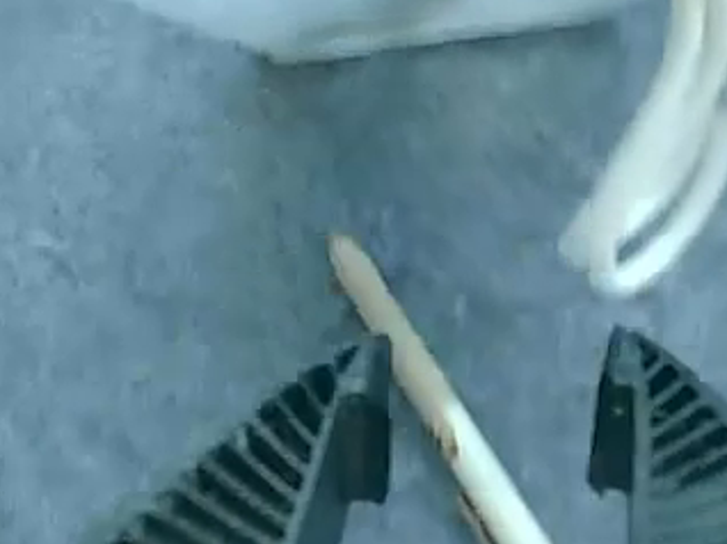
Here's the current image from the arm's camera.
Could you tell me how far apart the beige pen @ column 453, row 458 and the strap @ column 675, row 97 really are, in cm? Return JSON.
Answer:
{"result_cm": 12.1}
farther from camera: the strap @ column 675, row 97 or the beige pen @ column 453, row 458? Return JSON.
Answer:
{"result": "beige pen"}
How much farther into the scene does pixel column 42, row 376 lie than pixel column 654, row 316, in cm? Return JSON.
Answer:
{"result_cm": 4.7}
